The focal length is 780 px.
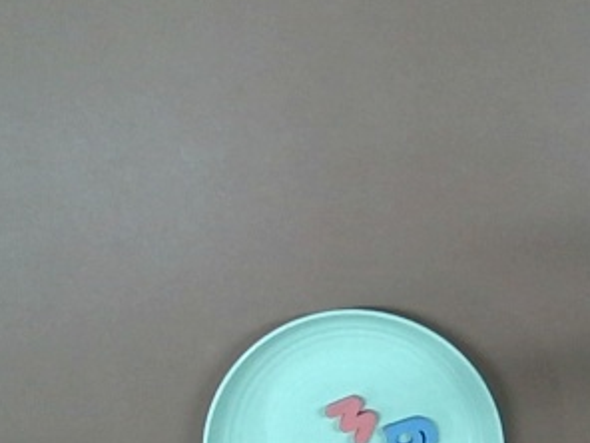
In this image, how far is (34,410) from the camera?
1.775 ft

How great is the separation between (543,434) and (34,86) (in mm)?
409

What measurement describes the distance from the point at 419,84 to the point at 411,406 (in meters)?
0.212

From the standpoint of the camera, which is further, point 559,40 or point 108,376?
point 108,376

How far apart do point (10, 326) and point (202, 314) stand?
0.130 metres

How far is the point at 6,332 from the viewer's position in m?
0.541

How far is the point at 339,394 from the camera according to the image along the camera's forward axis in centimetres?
51.4

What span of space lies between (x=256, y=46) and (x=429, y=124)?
0.399ft

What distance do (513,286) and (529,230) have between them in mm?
39

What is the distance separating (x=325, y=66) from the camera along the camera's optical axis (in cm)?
51.6

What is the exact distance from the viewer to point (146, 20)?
1.727 ft

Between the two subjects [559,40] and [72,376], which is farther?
[72,376]

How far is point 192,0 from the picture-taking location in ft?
1.717

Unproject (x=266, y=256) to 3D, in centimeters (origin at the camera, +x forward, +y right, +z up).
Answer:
(52.2, -1.8, -2.4)

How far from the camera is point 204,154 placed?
52.5cm

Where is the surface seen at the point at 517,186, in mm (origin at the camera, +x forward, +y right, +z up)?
(505, 147, 23)

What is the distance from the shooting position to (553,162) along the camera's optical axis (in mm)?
502

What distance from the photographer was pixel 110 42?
529 millimetres

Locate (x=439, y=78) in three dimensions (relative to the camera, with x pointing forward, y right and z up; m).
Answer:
(0.509, 0.094, 0.091)

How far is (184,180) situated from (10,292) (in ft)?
0.461
